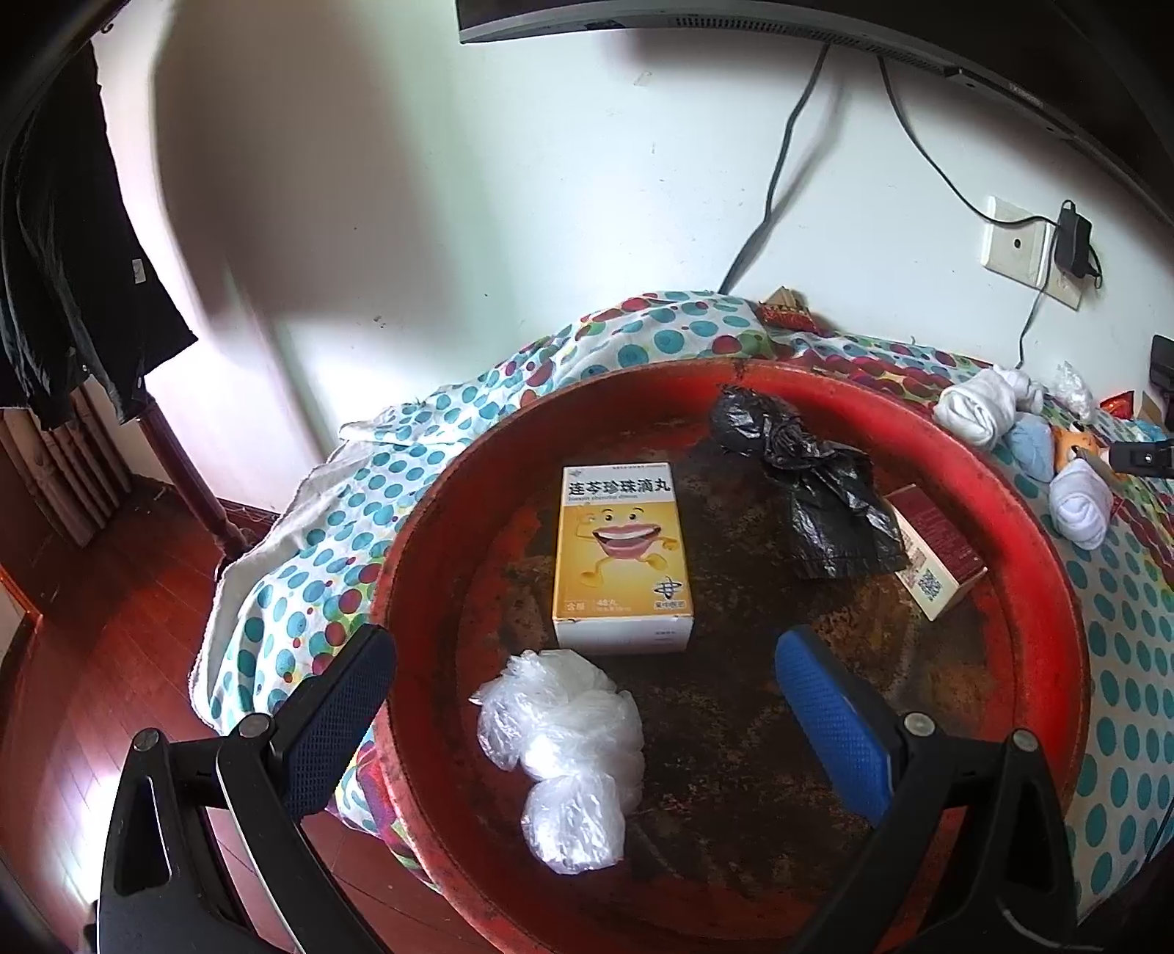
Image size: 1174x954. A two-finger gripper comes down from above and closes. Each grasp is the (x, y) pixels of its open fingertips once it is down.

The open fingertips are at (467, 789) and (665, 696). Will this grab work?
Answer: Yes

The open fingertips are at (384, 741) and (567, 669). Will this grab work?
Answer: No

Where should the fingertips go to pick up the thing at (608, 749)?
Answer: [[478, 798], [672, 729]]

